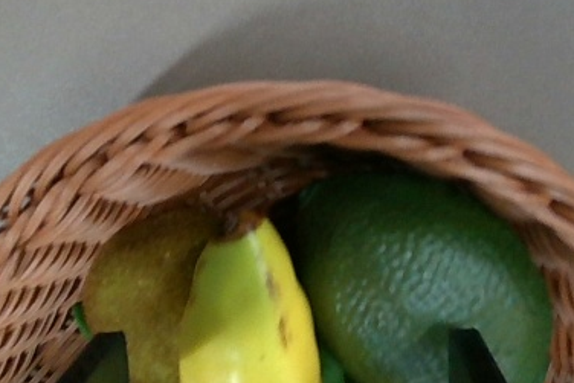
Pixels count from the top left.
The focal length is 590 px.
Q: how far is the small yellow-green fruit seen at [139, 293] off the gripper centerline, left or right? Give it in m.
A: Left: 0.045 meters.
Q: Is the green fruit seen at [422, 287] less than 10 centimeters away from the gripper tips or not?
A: Yep.
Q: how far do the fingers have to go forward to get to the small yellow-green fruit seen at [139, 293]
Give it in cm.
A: ~1.5 centimeters.
